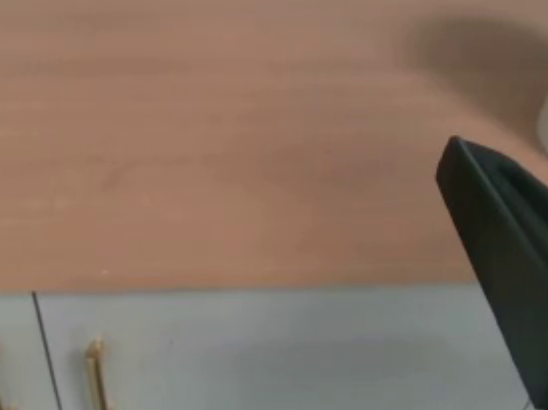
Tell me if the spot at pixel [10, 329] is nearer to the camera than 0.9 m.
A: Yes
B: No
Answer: A
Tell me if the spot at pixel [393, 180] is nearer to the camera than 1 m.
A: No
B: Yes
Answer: B
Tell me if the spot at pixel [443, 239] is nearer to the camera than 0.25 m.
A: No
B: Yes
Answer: A
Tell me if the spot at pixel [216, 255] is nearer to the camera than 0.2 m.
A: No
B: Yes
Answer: A
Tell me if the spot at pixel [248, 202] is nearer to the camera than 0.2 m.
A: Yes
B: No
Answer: B
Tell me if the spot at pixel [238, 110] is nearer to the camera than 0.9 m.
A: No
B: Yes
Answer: B
